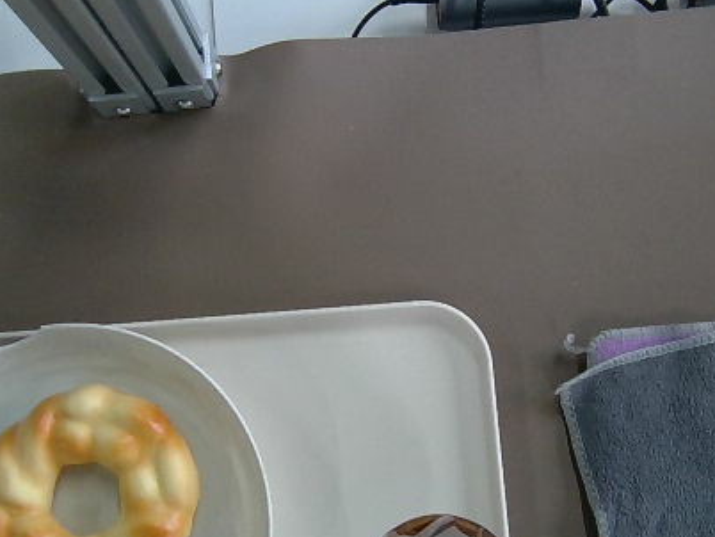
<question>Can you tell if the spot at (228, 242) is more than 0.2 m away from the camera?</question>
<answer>Yes.</answer>
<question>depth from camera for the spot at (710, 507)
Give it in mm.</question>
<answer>393 mm.</answer>
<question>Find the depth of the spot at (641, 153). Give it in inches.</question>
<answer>17.4 in.</answer>
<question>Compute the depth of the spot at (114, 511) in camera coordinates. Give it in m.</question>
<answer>0.406 m.</answer>
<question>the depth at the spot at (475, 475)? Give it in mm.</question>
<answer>409 mm.</answer>
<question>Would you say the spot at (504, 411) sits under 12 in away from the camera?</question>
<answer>No.</answer>
